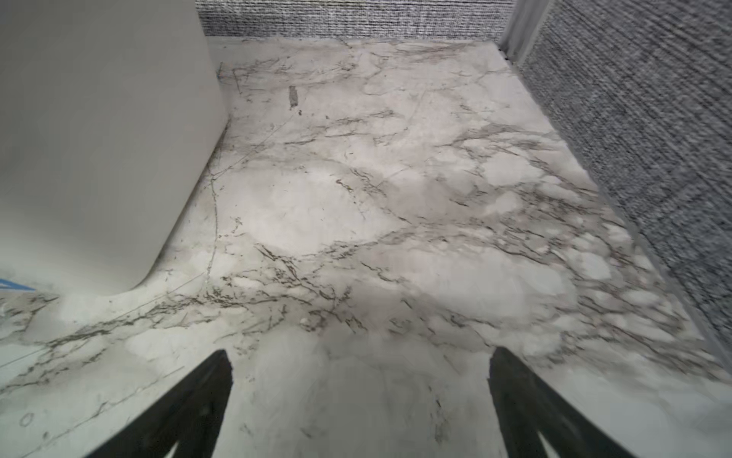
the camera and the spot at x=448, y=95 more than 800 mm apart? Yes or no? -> No
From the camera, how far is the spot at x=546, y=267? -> Its depth is about 18.7 cm.
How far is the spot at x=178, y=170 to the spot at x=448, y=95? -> Estimated: 28.8 cm.
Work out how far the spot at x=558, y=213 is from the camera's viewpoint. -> I'd say 21.5 cm.
